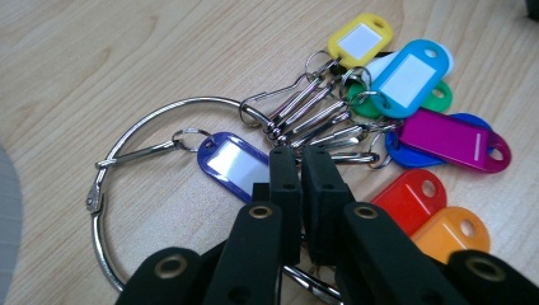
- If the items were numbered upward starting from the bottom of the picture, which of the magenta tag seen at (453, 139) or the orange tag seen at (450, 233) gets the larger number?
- The magenta tag.
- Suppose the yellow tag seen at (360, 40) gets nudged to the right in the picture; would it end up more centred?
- No.
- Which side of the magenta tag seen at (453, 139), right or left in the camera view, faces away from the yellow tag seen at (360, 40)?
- Right.
